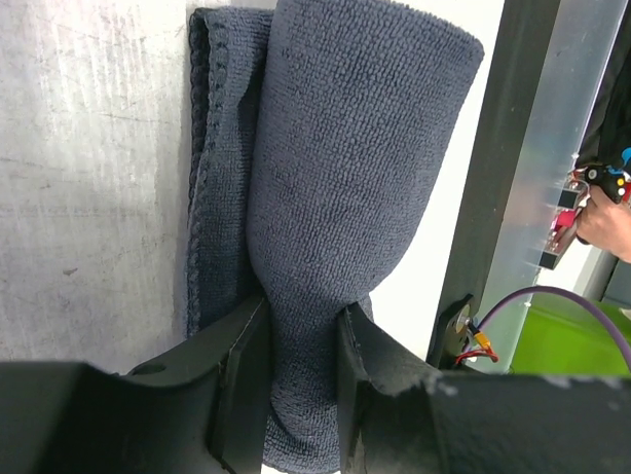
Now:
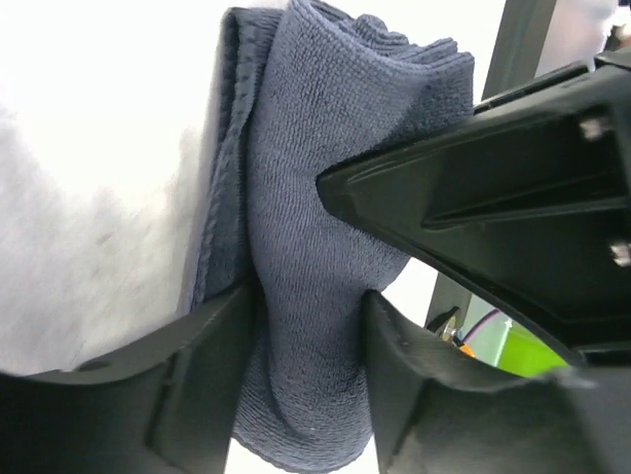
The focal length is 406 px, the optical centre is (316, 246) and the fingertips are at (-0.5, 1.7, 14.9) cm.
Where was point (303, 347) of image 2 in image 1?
[295, 362]
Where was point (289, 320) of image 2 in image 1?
[283, 337]
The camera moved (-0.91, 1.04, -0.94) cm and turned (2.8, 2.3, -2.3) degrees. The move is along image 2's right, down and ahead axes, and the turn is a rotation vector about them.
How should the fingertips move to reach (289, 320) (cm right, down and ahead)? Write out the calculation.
Same point in image 1: (283, 337)
Lens distortion: small
Corrected for the turn = (283, 337) rotated by (-2.8, -2.3, 2.3) degrees = (262, 357)
Parallax in y = 357 - 320 = 37 px
Pixels from centre = 357 - 246 = 111 px
Depth = (focal length * move down - pixels from centre * move ahead) / parallax = (406 * 1.04 - 111 * (-0.94)) / 37 = (422.24 - (-104.34)) / 37 = 526.58 / 37 = 14.2 cm
Right of the camera = (x - centre x) * depth / focal length = (289 - 316) * 14.2 / 406 = -0.9 cm
Down from the camera = (y - centre y) * depth / focal length = (320 - 246) * 14.2 / 406 = 2.6 cm
From the fingertips = (right, down, depth) - fingertips = (-0.9, 2.6, 14.2) - (-0.5, 1.7, 14.9) = (-0.4, 0.9, -0.7) cm
Between the fingers? yes
